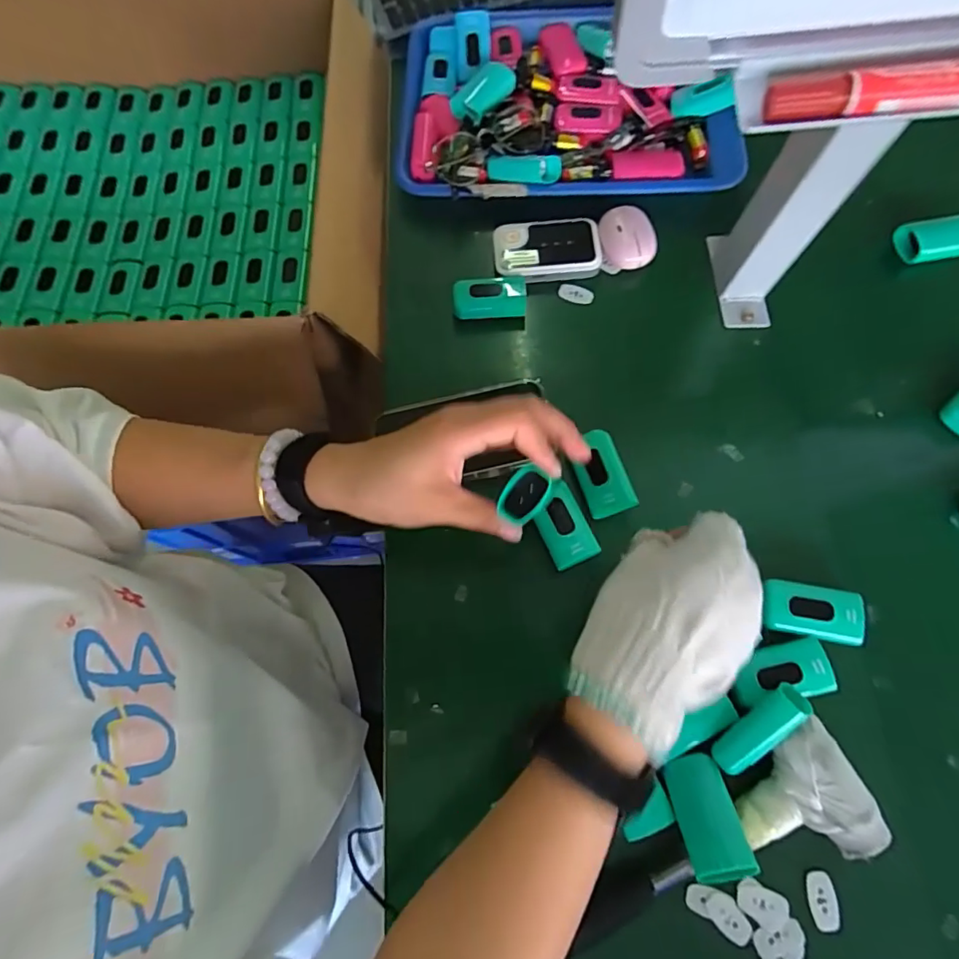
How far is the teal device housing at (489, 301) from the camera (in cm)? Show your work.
Edges: (452, 300), (526, 296)
Actual span: about 6.8 cm
Apparent span = sqrt((526 - 452)^2 + (300 - 296)^2) = 74 px
Focal length: about 520 px
Distance from the camera = focal length * actual span / apparent span = 520 * 6.8 / 74 = 47.8 cm
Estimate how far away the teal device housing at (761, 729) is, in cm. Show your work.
Edges: (720, 768), (801, 695)
Actual span: about 7.0 cm
Apparent span = sqrt((801 - 720)^2 + (768 - 695)^2) = 109 px
Distance from the camera = focal length * actual span / apparent span = 520 * 7.0 / 109 = 33.4 cm
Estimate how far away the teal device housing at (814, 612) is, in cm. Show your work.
Edges: (764, 603), (865, 622)
Actual span: about 7.4 cm
Apparent span = sqrt((865 - 764)^2 + (622 - 603)^2) = 103 px
Distance from the camera = focal length * actual span / apparent span = 520 * 7.4 / 103 = 37.4 cm
